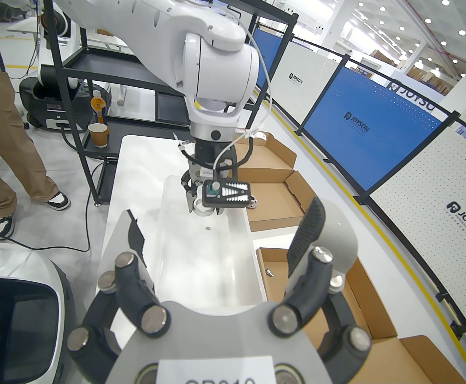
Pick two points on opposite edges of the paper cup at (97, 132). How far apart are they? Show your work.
Physical span ≈ 10.9 cm
Edges: (97, 123), (98, 147)
Span in the image = √((98 − 97)² + (147 − 123)²) = 24 px
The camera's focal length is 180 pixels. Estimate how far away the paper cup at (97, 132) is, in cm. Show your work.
Distance from the camera = focal length × physical span ÷ span in the image = 180 × 10.9 ÷ 24 = 81.8 cm
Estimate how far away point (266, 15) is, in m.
0.648
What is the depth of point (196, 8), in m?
0.197
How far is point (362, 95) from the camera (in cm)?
182.8
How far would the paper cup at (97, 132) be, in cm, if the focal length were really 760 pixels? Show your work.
Distance from the camera = focal length × physical span ÷ span in the image = 760 × 10.9 ÷ 24 = 345.2 cm
